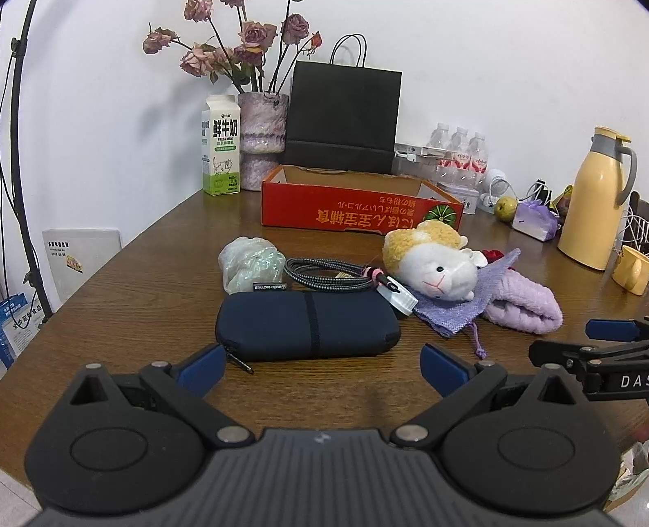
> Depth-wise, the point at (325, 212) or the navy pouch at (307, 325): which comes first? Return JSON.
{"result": "navy pouch at (307, 325)"}
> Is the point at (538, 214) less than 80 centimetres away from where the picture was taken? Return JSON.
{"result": true}
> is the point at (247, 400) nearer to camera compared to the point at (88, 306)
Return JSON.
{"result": true}
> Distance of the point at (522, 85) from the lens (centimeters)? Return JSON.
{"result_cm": 69.0}
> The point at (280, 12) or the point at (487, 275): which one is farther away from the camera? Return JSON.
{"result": "point at (280, 12)"}
